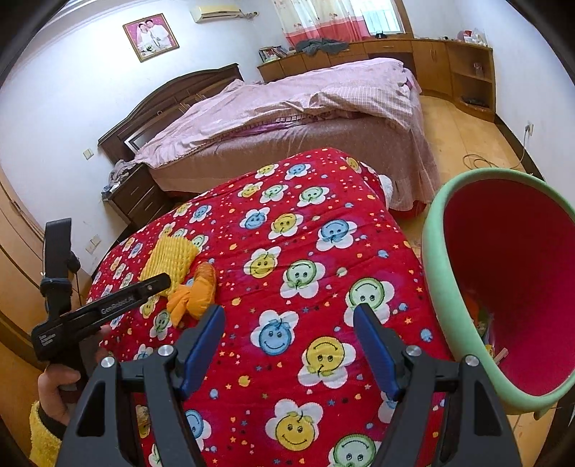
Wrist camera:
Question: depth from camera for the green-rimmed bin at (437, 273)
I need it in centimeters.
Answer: 11.7 centimeters

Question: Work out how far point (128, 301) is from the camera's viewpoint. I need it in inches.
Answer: 5.8 inches

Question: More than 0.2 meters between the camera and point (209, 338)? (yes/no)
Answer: No

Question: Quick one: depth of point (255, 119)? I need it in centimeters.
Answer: 84.1 centimeters

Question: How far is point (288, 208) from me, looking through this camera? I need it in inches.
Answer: 9.9 inches

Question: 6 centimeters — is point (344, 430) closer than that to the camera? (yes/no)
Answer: No

